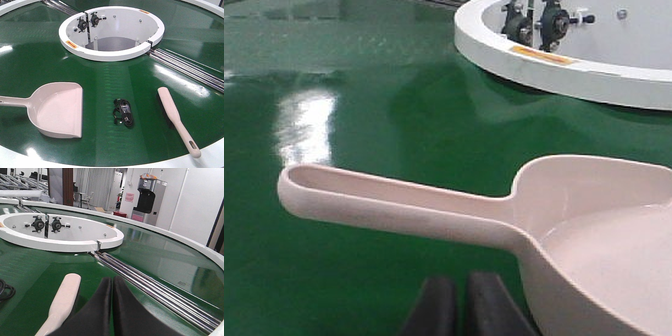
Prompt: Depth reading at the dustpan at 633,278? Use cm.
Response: 37.2

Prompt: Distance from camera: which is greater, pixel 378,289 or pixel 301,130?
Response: pixel 301,130

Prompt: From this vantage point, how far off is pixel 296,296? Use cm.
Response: 36.2

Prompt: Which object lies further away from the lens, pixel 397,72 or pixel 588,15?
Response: pixel 588,15

